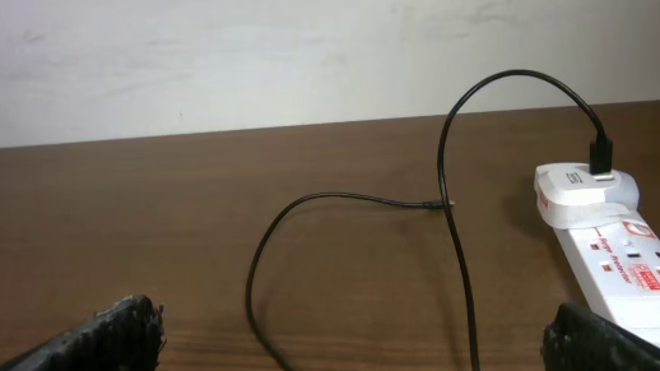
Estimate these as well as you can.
What depth would a depth sensor at the camera report for pixel (382, 251)?

0.373 m

I'd like the distance from the camera to pixel (184, 112).

0.666 m

quick check: pixel (659, 1) or pixel (23, 306) closer to cam?

Pixel (23, 306)

I'd like to know which is nearer the camera: pixel (590, 29) or pixel (366, 217).

Pixel (366, 217)

For this image, determine the depth of pixel (101, 293).

0.384 m

need distance pixel (590, 29) to pixel (184, 112)

0.600 m

